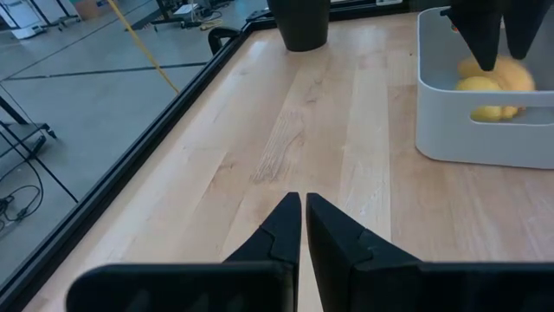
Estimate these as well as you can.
I'd like to know the distance between the spot at (250, 100) and the spot at (321, 33). Report lengths in centimeters. -> Around 20.2 centimeters.
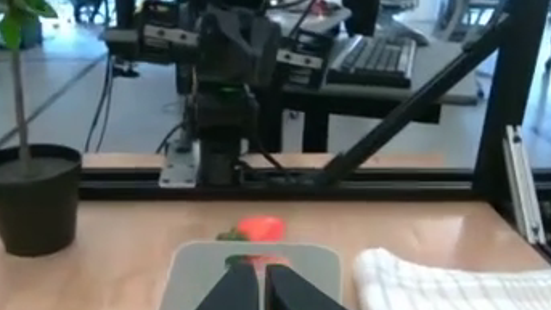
I'd like to know the distance between the spot at (145, 180) and the spot at (386, 280). Report lengths in centimeters. -> Around 35.4 centimeters.
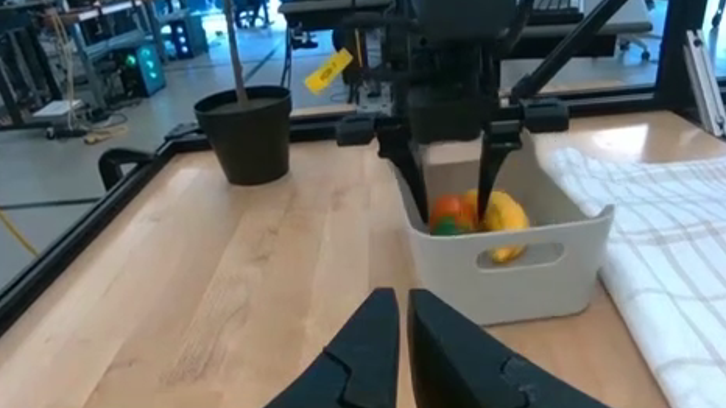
I'd like to know the distance between the spot at (661, 94) and the spot at (77, 228). Report lengths in centimeters. -> Around 76.4 centimeters.
